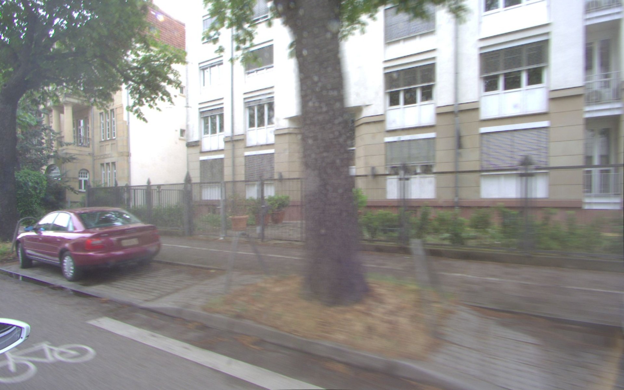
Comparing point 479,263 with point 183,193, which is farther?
point 183,193

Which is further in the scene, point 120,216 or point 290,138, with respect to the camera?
point 290,138

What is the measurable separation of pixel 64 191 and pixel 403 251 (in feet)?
91.2

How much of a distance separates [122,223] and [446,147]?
11481mm

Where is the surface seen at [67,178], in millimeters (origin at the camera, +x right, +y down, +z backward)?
(-19358, -1699, -25226)

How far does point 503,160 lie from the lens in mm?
11904

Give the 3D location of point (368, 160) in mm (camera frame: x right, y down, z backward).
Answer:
(2562, -1785, -14513)

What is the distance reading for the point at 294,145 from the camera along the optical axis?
1681 cm

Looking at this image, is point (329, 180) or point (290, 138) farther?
point (290, 138)

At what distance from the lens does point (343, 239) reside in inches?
154

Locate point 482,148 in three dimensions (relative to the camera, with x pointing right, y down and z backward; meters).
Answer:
(6.53, -1.96, -12.26)

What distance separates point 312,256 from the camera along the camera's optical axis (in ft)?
25.5

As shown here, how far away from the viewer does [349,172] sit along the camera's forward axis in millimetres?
4021

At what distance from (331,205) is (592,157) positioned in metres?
12.4

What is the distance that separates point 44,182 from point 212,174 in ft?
34.4

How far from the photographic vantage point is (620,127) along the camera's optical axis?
10.5 m

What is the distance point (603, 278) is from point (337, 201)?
17.2 feet

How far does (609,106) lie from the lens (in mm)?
10416

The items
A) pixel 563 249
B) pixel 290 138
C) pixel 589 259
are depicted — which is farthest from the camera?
pixel 290 138

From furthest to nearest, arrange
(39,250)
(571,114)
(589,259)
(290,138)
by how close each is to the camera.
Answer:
(290,138)
(571,114)
(39,250)
(589,259)

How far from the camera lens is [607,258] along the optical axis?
6054 millimetres

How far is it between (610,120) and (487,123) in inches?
148

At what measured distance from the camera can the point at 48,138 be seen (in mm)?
27487
